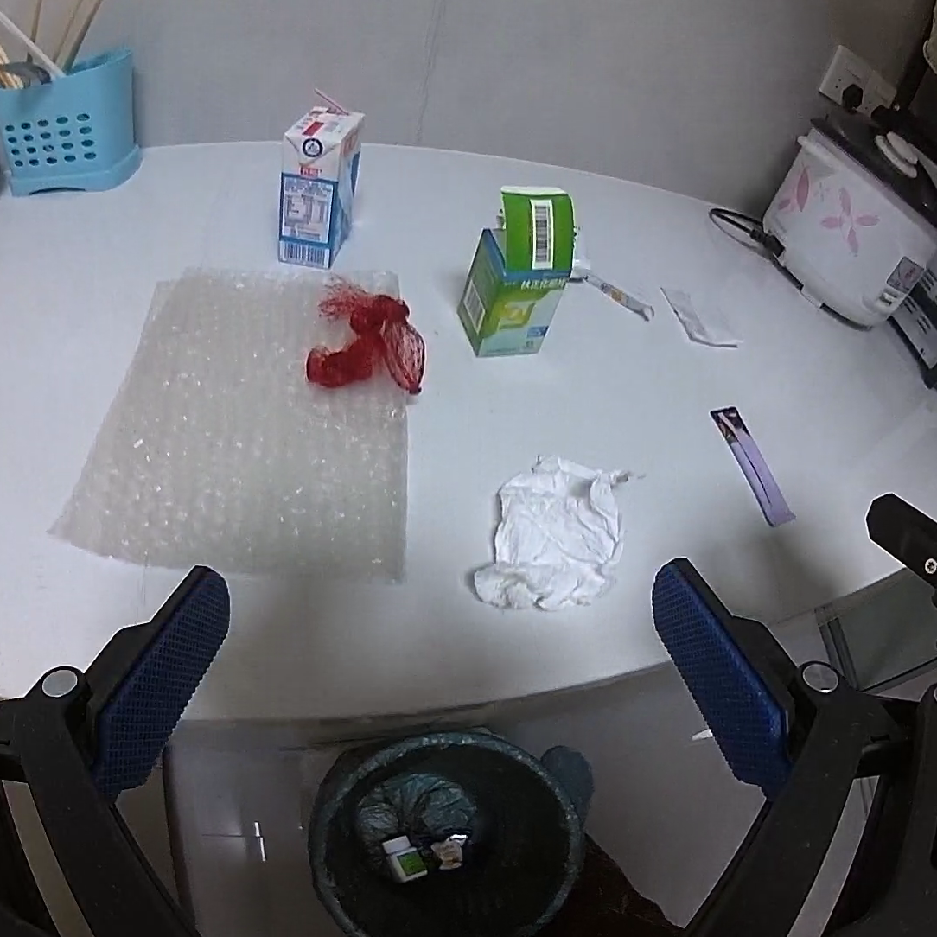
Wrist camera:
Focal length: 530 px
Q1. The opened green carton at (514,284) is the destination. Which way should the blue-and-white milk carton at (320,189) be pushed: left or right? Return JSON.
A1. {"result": "right"}

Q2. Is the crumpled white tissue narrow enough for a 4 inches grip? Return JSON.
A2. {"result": true}

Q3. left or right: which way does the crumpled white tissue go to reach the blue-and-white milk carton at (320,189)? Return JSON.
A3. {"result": "left"}

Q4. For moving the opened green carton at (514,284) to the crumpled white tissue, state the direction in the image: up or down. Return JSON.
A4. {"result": "down"}

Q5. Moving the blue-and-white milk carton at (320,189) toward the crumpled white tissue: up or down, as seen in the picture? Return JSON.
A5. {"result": "down"}

